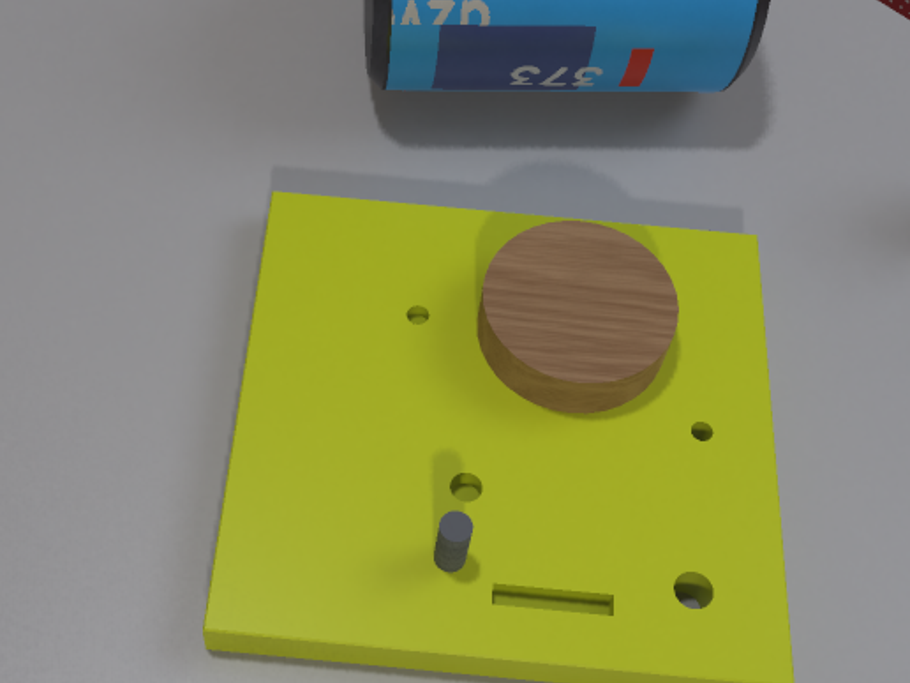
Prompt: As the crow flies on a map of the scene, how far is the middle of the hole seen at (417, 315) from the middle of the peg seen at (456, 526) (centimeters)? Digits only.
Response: 7.0

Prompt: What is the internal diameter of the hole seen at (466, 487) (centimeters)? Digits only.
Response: 0.8

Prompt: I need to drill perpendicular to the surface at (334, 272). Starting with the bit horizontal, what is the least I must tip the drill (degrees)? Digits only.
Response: 90

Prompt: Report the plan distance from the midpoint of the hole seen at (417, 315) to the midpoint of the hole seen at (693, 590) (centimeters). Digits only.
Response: 10.0

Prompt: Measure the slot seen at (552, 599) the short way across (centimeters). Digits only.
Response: 0.5

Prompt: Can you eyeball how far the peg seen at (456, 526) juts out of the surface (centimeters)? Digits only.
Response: 1.7

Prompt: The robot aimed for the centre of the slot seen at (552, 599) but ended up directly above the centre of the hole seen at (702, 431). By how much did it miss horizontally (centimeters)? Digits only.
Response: 6.2

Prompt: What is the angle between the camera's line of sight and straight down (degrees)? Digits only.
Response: 33

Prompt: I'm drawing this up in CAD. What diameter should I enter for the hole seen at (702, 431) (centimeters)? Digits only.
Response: 0.6

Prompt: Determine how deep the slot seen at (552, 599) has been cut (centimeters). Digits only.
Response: 0.6

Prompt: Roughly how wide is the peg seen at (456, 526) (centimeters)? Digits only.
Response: 0.8

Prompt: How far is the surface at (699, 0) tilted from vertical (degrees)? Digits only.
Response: 28

